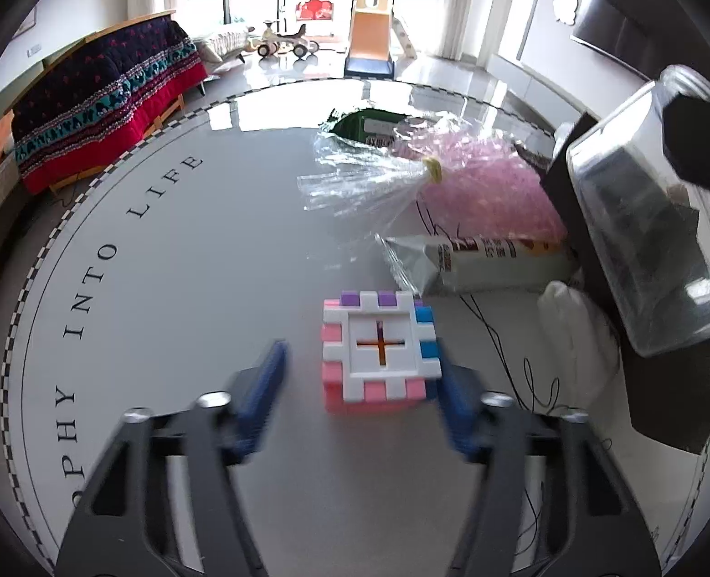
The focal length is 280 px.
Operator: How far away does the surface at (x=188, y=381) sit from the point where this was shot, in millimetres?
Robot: Somewhere near 109 mm.
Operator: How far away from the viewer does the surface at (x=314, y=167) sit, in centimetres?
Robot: Somewhere near 19.6 cm.
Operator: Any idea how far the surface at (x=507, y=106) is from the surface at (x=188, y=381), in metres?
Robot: Somewhere around 2.446 m.
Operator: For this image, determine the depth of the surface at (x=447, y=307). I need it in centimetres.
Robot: That's 14.1 cm.
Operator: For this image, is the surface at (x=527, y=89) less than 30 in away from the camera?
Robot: Nope
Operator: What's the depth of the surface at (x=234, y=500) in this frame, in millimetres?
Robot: Close to 43 mm.
